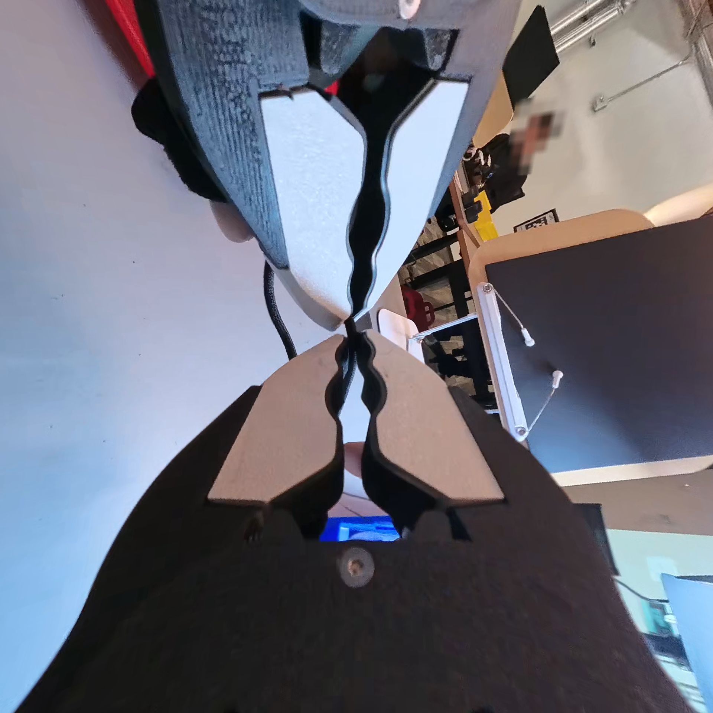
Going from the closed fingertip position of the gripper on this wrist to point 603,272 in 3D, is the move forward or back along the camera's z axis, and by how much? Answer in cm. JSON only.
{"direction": "forward", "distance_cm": 24.9}

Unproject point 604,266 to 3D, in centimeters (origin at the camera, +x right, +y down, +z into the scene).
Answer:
(32.6, -11.8, 39.3)

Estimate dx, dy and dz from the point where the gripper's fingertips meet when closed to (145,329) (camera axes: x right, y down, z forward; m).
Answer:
(-0.135, -0.008, 0.047)

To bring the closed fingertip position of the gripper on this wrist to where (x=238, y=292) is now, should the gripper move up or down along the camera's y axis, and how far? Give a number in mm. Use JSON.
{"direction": "up", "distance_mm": 47}

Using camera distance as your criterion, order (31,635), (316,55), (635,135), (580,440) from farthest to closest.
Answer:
(635,135) > (580,440) > (31,635) > (316,55)

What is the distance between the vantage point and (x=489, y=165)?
205.7cm

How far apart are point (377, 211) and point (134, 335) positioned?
172 mm

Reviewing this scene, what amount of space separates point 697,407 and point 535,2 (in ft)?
18.229

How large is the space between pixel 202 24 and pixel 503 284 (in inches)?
16.97

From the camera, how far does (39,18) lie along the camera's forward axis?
7.09 inches

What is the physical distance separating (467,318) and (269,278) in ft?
1.175

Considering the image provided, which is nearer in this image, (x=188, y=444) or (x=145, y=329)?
(x=188, y=444)

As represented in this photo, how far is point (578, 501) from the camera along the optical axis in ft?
11.821

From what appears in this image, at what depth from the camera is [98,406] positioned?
164 millimetres

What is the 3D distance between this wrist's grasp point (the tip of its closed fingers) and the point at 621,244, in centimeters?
45.0

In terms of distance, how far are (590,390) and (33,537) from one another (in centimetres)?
50.6

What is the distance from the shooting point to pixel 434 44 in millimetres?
72

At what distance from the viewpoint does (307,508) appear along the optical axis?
0.070 metres

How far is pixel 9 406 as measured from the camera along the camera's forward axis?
5.41 inches

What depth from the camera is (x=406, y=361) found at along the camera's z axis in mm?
107

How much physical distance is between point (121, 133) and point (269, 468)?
265mm

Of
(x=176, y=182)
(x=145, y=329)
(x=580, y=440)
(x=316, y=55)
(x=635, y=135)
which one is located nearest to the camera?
(x=316, y=55)

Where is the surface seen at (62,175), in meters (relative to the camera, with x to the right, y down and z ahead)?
(-0.170, -0.104, 0.172)

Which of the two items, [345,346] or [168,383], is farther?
[168,383]

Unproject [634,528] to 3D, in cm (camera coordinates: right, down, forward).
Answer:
(331.5, 205.3, 356.7)

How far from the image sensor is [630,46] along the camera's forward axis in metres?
3.438

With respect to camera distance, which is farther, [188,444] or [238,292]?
[238,292]
